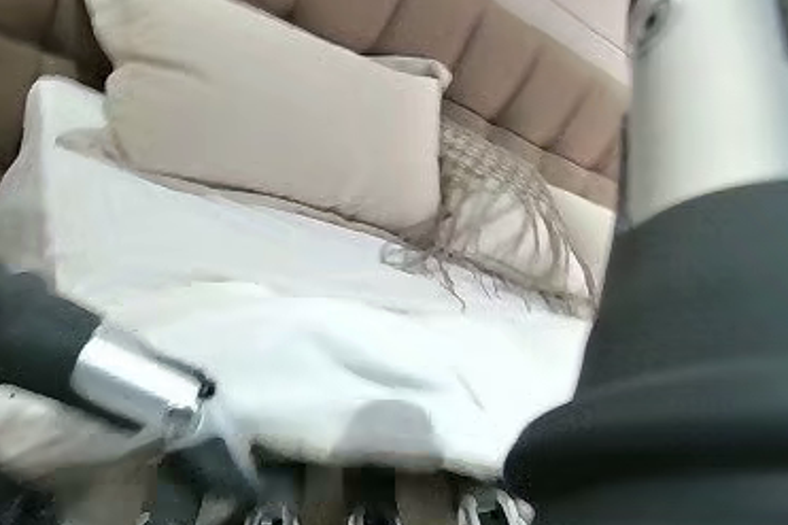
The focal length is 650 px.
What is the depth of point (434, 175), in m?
1.19
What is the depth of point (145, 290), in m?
0.66
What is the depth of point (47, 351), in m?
0.12
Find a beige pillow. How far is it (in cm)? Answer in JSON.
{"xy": [226, 96], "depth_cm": 95.5}
